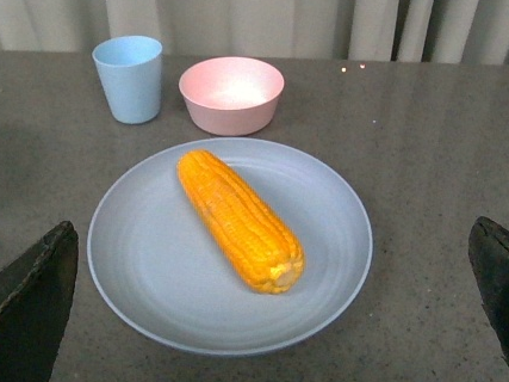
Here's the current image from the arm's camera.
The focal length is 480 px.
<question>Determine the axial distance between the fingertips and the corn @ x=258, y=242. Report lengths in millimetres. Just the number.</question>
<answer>177</answer>
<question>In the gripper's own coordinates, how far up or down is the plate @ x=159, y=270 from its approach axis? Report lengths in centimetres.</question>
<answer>21.8 down</answer>
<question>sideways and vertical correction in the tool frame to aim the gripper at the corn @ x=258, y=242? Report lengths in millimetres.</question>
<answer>10 to the right, 173 down</answer>
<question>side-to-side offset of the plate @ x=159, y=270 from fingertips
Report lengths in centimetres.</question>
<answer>6.7 to the left</answer>
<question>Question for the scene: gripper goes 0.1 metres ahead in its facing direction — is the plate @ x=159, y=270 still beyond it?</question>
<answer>yes</answer>
